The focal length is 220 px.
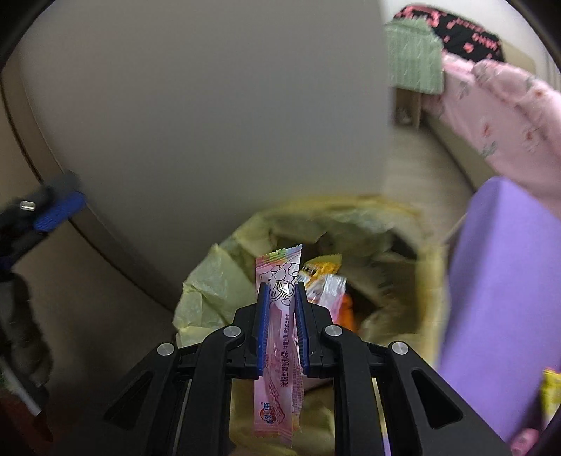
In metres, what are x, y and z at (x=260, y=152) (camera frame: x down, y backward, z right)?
(-0.073, -0.180, -0.018)

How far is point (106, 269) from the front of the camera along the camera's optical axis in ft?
1.13

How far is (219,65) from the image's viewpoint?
119 mm

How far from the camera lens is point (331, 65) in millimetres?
111

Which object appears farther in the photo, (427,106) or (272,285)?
(427,106)

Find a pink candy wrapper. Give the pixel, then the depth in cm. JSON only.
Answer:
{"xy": [278, 336], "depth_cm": 11.0}

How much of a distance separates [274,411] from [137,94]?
10.31 inches

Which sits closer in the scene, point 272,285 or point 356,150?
point 272,285

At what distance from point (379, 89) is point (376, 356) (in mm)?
161

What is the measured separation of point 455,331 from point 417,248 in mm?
80

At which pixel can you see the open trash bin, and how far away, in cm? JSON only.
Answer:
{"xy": [397, 223], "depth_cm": 18.3}

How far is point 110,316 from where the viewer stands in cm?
32.6

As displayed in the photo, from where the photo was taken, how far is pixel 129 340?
36.0 cm

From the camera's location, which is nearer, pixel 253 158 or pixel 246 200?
pixel 253 158

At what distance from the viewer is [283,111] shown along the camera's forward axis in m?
0.15

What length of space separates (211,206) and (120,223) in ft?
0.76

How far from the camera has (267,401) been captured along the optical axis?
9.0 centimetres

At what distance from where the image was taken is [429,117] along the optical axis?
114.7cm

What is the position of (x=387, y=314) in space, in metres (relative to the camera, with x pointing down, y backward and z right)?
(0.074, -0.177, 0.100)

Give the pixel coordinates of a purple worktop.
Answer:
[501, 280]
